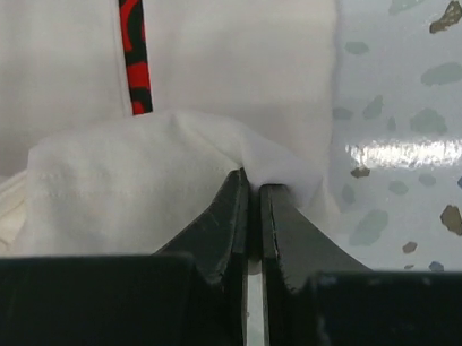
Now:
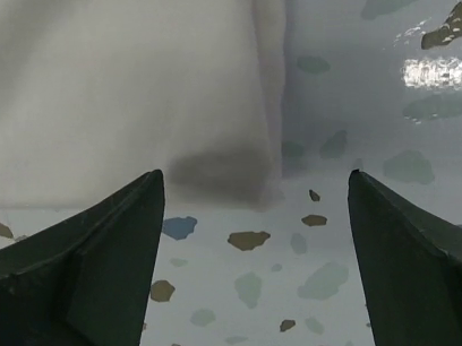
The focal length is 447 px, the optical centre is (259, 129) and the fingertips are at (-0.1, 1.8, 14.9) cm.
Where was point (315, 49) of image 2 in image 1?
[358, 36]
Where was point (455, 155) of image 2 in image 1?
[460, 110]
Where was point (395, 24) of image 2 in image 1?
[411, 17]
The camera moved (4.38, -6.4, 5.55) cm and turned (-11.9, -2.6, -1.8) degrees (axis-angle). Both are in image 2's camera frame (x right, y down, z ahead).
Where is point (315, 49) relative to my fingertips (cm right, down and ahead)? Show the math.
Same point in image 1: (358, 36)
Lens distortion: small
With the camera's turn undone = (358, 36) rotated by (11.9, 2.6, 1.8) degrees = (392, -65)
Disparity in y = -65 - 49 = -114 px
Pixels from centre = -65 - 129 = -194 px
Depth = (focal length × move down - pixels from centre × move ahead) / disparity = (447 × (-6.4) - (-194) × 5.55) / (-114) = (-2860.8 - (-1076.7)) / (-114) = -1784.1 / (-114) = 15.6 cm
Right of the camera = (x - centre x) × depth / focal length = (315 - 259) × 15.6 / 447 = 2.0 cm
Down from the camera = (y - centre y) × depth / focal length = (49 - 129) × 15.6 / 447 = -2.8 cm
Offset = (right, down, depth) - fingertips = (2.0, -2.8, 15.6) - (-0.1, 1.8, 14.9) = (2.1, -4.6, 0.7) cm
Between the fingers? no
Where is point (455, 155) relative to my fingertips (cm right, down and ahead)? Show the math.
Same point in image 1: (460, 110)
Lens distortion: small
With the camera's turn undone = (460, 110) rotated by (11.9, 2.6, 1.8) degrees = (494, 20)
Disparity in y = 20 - 155 = -135 px
Pixels from centre = 20 - 129 = -109 px
Depth = (focal length × move down - pixels from centre × move ahead) / disparity = (447 × (-6.4) - (-109) × 5.55) / (-135) = (-2860.8 - (-604.95)) / (-135) = -2255.85 / (-135) = 16.7 cm
Right of the camera = (x - centre x) × depth / focal length = (455 - 259) × 16.7 / 447 = 7.3 cm
Down from the camera = (y - centre y) × depth / focal length = (155 - 129) × 16.7 / 447 = 1.0 cm
Offset = (right, down, depth) - fingertips = (7.3, 1.0, 16.7) - (-0.1, 1.8, 14.9) = (7.4, -0.8, 1.8) cm
Between the fingers? no
